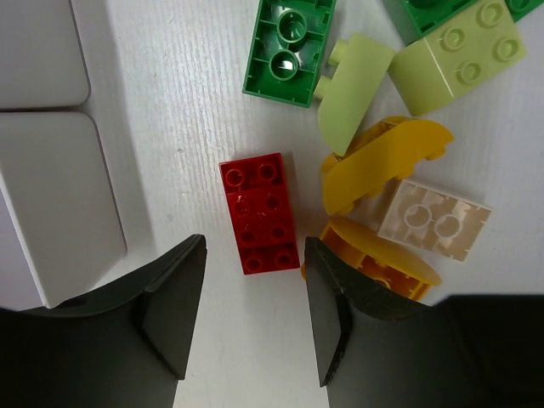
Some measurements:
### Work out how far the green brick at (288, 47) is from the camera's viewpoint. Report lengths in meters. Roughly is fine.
0.15 m.

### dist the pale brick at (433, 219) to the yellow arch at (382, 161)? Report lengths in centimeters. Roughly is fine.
4 cm.

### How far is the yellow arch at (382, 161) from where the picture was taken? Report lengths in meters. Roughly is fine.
0.15 m.

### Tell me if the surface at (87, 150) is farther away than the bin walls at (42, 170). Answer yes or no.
Yes.

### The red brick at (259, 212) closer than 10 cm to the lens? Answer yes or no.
No.

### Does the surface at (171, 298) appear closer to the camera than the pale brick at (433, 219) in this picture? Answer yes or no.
Yes.

